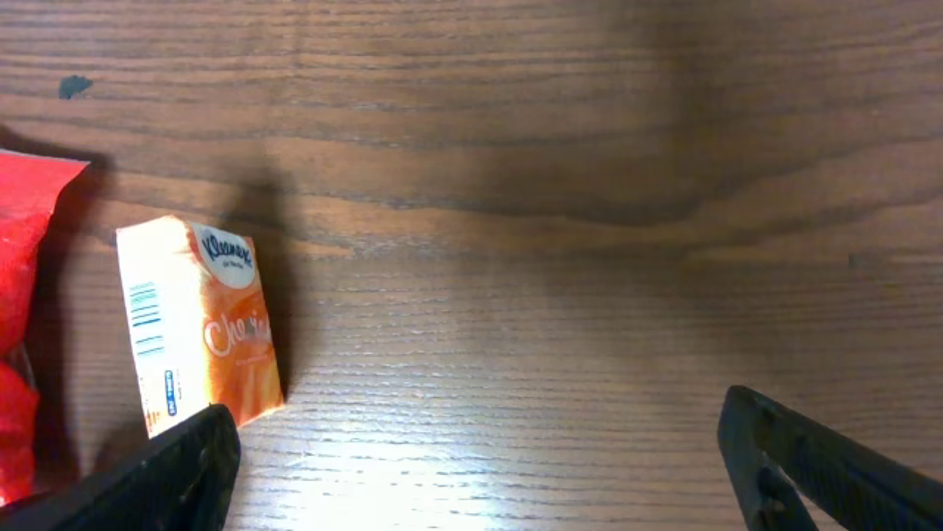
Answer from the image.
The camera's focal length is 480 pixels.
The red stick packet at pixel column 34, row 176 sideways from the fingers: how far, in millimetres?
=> left by 177 mm
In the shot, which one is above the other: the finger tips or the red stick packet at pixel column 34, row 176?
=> the red stick packet at pixel column 34, row 176
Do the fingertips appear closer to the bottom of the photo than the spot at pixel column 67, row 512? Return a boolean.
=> false
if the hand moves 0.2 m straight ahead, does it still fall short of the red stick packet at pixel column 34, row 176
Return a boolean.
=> false
